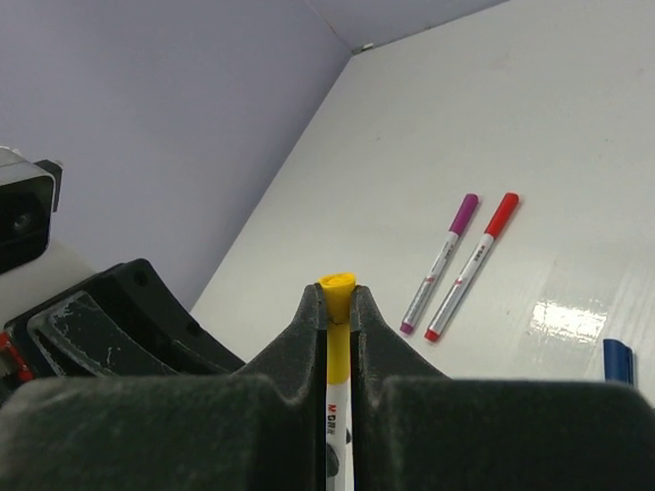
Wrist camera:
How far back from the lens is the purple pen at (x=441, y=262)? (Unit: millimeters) 391
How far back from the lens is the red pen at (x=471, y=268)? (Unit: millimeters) 363
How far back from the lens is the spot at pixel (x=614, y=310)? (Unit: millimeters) 273
